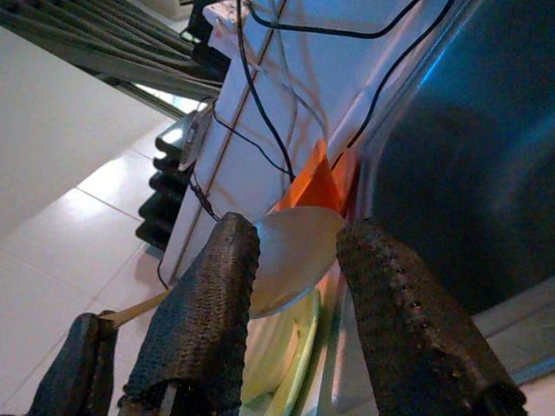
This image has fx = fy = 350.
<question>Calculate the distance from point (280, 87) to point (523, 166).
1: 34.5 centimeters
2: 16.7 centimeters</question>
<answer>1</answer>
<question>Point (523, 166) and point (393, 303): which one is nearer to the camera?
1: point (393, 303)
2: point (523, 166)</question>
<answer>1</answer>
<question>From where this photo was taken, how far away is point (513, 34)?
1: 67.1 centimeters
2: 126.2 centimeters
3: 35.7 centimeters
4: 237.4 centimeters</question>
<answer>3</answer>
